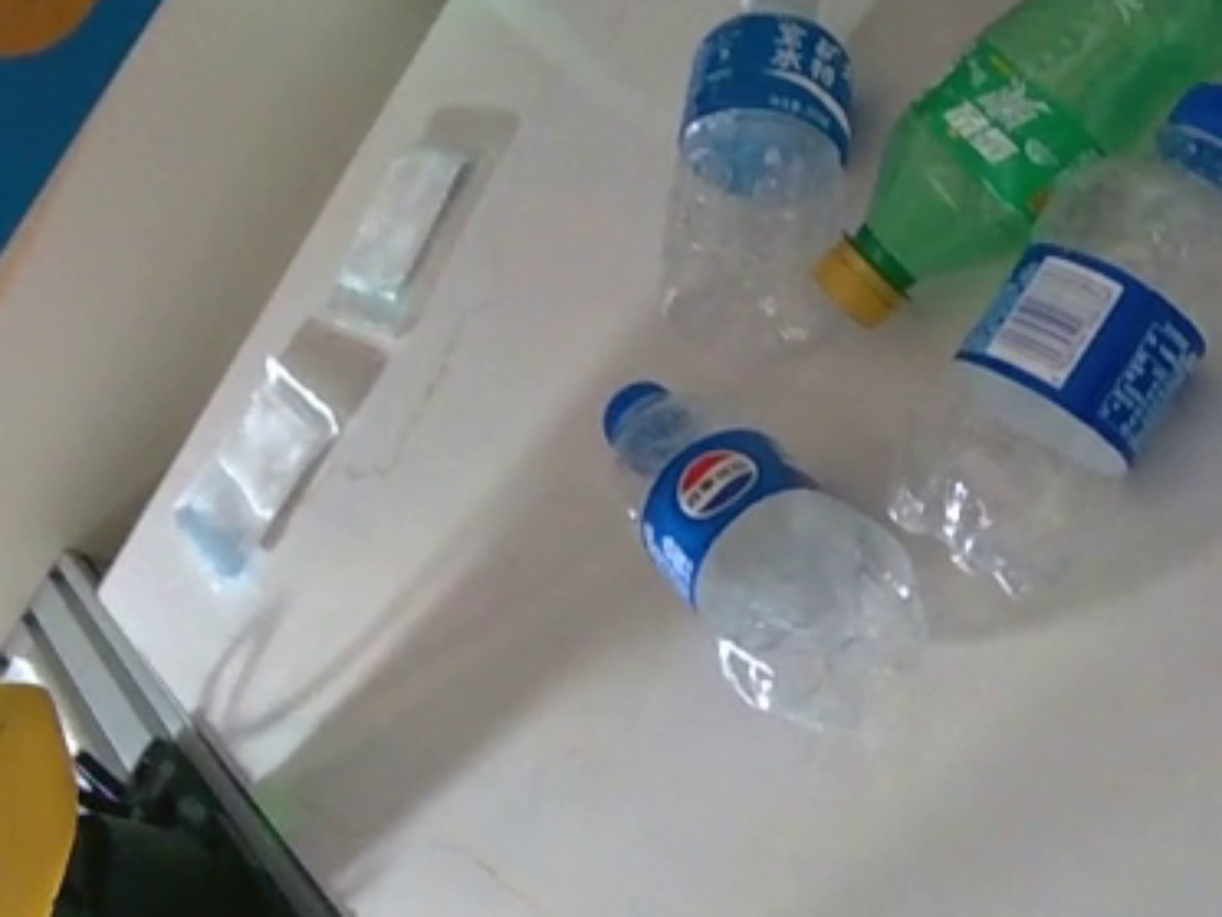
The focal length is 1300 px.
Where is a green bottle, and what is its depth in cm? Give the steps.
Pixel: (1141, 14)
Endpoints: (967, 53), (1069, 165)
Apparent size = √((1069 − 967)² + (165 − 53)²) = 151 px
Actual size ≈ 4.7 cm
Distance = focal length × actual size ÷ apparent size = 1300 × 4.7 ÷ 151 = 40.5 cm
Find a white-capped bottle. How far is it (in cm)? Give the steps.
Pixel: (770, 96)
Endpoints: (677, 147), (843, 169)
Apparent size = √((843 − 677)² + (169 − 147)²) = 167 px
Actual size ≈ 6.3 cm
Distance = focal length × actual size ÷ apparent size = 1300 × 6.3 ÷ 167 = 49.0 cm
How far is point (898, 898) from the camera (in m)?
0.358
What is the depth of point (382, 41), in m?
0.843
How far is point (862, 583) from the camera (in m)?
0.372
